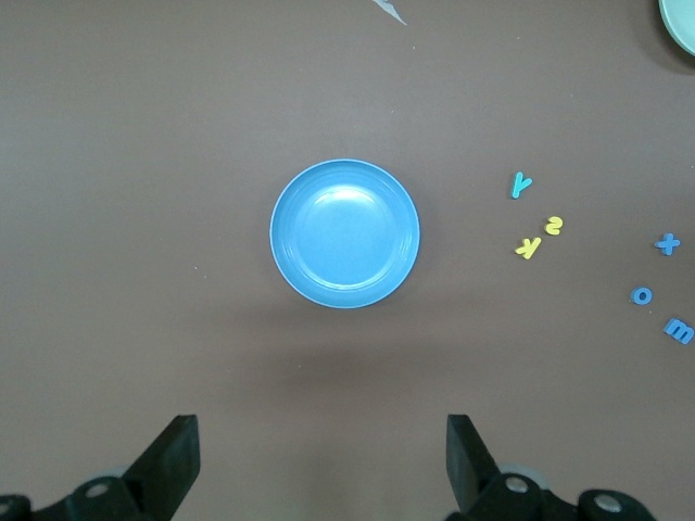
From where the picture was taken, the spot at pixel 67,93 is about 55 centimetres away.
The straight-line distance between the spot at pixel 66,393 and the spot at pixel 412,110 is 64 centimetres.
The camera depth at the spot at pixel 477,482 is 11 centimetres.
The actual distance between the spot at pixel 63,393 and the spot at pixel 287,465 is close to 35 centimetres.
